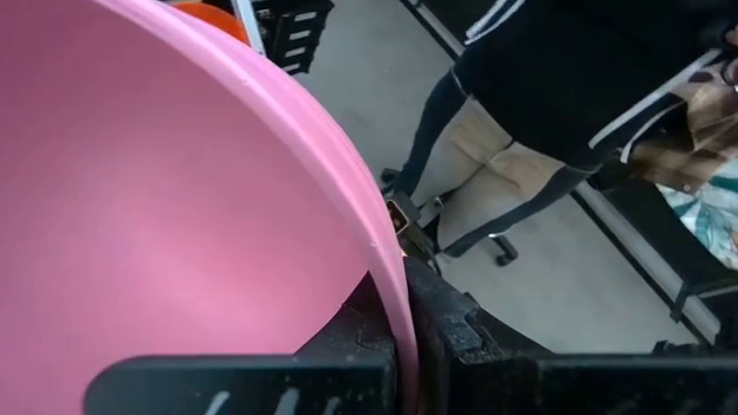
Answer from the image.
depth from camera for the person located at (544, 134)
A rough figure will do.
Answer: 66 centimeters
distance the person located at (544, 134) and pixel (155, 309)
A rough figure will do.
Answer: 66 centimeters
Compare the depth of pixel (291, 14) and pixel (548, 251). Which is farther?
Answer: pixel (548, 251)
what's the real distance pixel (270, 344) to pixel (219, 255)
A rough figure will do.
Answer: 4 centimeters
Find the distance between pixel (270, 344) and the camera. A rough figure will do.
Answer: 14 centimeters
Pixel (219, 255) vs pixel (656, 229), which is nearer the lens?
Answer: pixel (219, 255)
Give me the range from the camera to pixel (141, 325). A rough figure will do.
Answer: 14 centimeters
